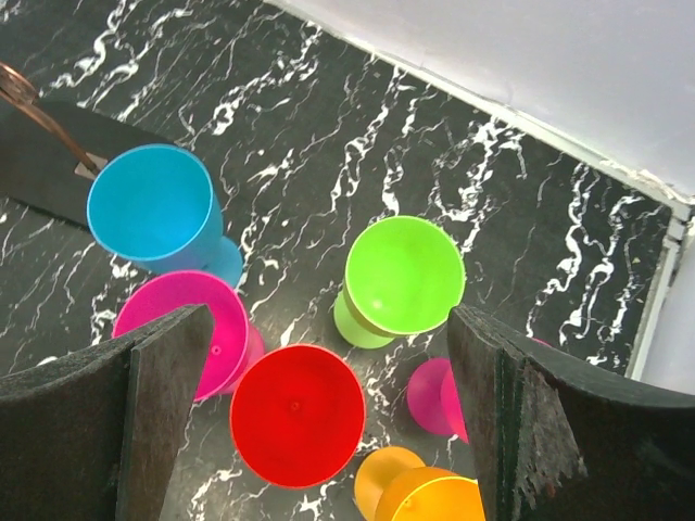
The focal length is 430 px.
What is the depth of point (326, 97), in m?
0.519
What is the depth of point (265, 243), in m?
0.459
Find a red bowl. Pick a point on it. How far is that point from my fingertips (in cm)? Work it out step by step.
Where the fingertips would meet: at (325, 312), depth ~ 14.9 cm
Red bowl: at (298, 411), depth ~ 36.3 cm
Forward = object depth - fingertip depth = 36.3 - 14.9 = 21.4 cm
Right of the fingertips ~ -3.5 cm
Down from the fingertips ~ 10.9 cm
Straight-line distance = sqrt(forward**2 + right**2 + down**2) = sqrt(21.4**2 + (-3.5)**2 + 10.9**2) = 24.3 cm
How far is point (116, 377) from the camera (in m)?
0.089
